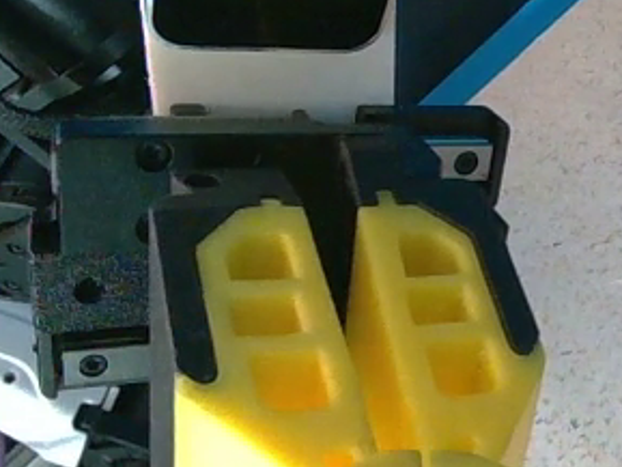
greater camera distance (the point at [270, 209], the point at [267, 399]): the point at [270, 209]
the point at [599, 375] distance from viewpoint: 16 in
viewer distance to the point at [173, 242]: 5 in
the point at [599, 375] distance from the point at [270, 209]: 12 in
